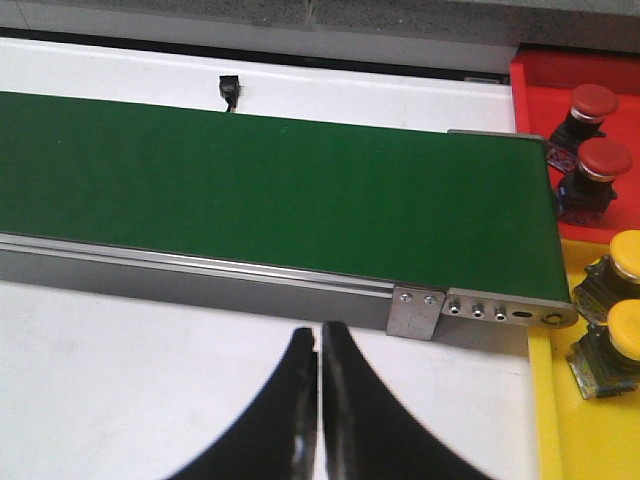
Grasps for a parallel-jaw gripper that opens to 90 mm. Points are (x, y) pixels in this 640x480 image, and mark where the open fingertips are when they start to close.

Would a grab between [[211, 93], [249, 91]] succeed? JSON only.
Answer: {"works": true}

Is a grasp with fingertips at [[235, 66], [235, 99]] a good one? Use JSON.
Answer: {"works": false, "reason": "blocked"}

